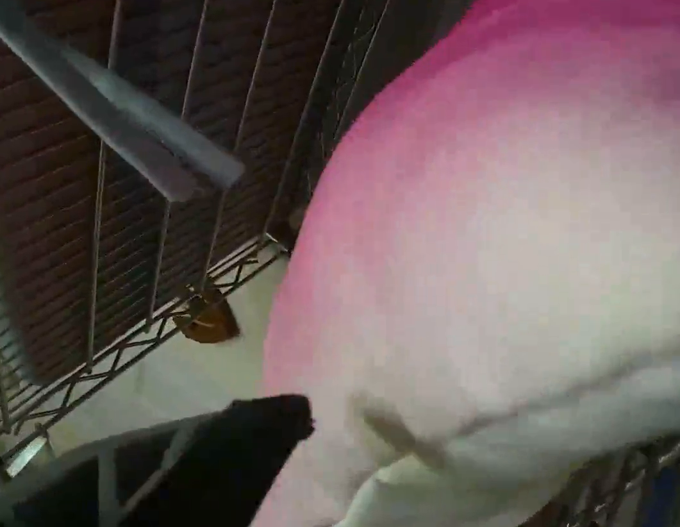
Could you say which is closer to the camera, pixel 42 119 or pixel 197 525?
pixel 197 525

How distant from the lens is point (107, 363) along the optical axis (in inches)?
30.98

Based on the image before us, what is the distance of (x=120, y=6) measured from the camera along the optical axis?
1.297ft

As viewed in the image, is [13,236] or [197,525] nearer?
[197,525]

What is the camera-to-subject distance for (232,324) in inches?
45.11

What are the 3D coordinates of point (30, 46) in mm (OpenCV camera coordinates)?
(-81, -55, 167)

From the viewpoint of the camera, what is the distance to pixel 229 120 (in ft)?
1.918

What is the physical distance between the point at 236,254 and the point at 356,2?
1.088 feet

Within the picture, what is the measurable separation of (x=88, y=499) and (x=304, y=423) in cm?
5.0

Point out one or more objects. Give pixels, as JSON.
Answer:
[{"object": "pink pillow", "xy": [529, 196]}]

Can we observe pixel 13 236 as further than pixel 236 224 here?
No

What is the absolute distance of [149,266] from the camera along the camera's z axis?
63.7 centimetres

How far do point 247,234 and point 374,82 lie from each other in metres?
0.240

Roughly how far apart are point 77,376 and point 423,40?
550 mm

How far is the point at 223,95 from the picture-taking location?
1.804ft

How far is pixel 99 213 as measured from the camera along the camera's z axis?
51.7cm

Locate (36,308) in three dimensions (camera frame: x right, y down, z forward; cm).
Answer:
(-24.4, 3.6, 53.4)

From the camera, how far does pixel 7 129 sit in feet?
1.277
